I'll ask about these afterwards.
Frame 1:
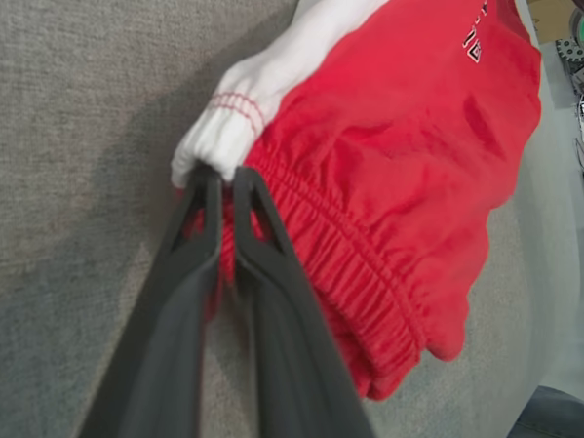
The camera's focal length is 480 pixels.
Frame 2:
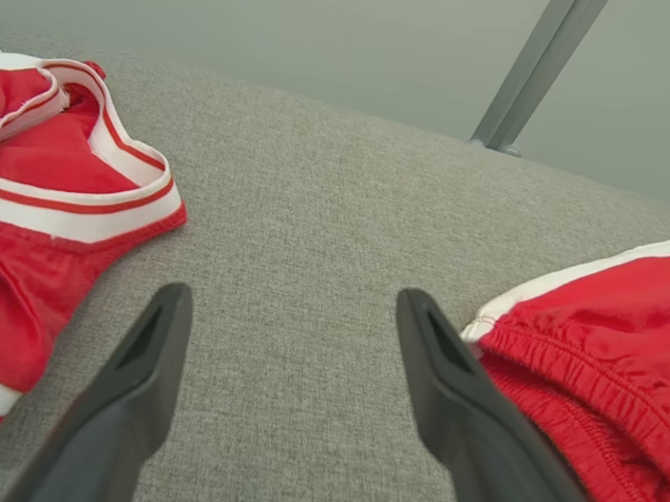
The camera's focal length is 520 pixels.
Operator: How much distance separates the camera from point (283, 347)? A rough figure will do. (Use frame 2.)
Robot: About 0.19 m
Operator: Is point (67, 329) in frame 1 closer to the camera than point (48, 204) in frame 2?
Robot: Yes
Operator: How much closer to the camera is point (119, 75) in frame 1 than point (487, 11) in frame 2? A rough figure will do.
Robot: 0.50 m
